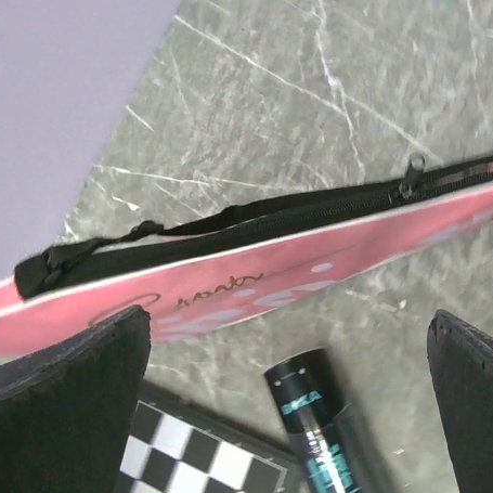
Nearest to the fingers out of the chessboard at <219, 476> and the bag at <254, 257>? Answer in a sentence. Of the chessboard and the bag at <254, 257>, the one closer to the gripper's fingertips is the bag.
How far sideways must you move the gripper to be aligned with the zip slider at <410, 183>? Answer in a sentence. The side offset from the fingertips to the zip slider at <410, 183> works out to 6.2 cm right.
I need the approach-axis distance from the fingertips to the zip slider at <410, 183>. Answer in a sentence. To be level with the zip slider at <410, 183>, the gripper must still advance 12.3 cm.
